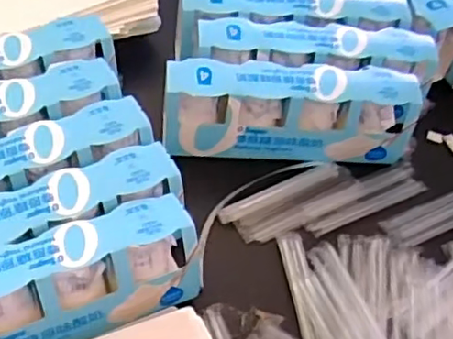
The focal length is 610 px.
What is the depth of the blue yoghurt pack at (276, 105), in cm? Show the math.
Edge pixels: (164, 107), (419, 117)
Actual size ≈ 28.5 cm
Size in the image = √((419 − 164)² + (117 − 107)²) = 255 px
Depth = focal length × actual size / size in the image = 610 × 28.5 / 255 = 68.2 cm
